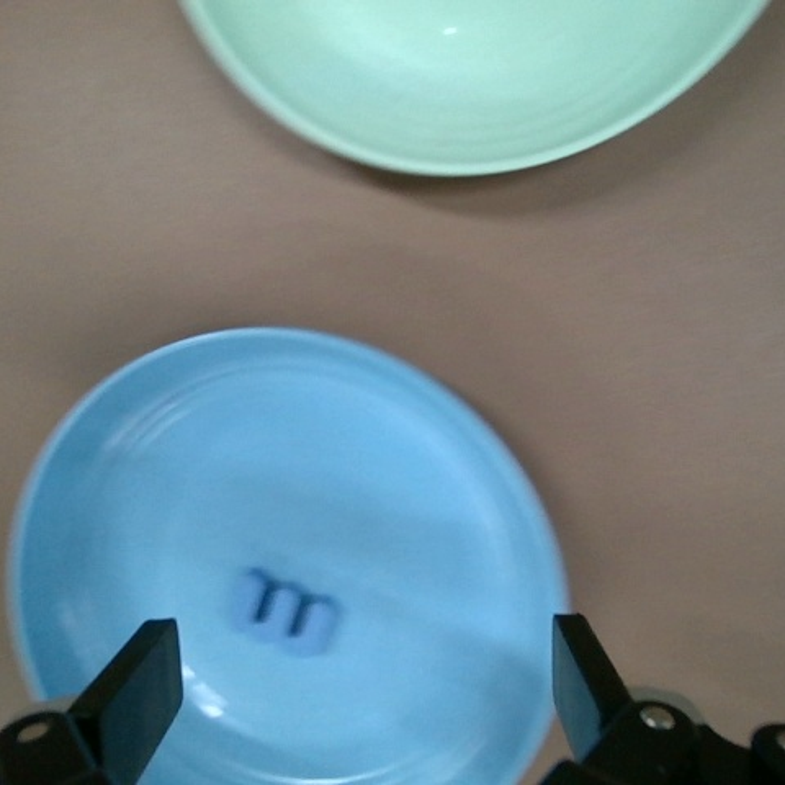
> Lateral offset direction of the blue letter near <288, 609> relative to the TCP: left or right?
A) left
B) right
A) left
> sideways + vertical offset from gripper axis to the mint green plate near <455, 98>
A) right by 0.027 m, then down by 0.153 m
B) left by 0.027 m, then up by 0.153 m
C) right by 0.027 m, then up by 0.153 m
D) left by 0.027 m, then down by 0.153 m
C) right by 0.027 m, then up by 0.153 m
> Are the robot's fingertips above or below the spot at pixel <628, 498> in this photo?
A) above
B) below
B) below
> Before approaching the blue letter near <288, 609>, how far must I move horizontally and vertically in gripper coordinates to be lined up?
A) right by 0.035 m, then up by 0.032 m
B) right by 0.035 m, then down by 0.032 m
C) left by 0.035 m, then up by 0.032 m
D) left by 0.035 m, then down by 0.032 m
D) left by 0.035 m, then down by 0.032 m
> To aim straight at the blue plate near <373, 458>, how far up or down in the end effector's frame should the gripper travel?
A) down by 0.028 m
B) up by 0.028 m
B) up by 0.028 m
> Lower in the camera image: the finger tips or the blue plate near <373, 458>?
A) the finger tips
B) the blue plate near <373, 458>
A) the finger tips
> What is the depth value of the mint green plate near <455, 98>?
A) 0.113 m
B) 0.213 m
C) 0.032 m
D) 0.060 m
B) 0.213 m
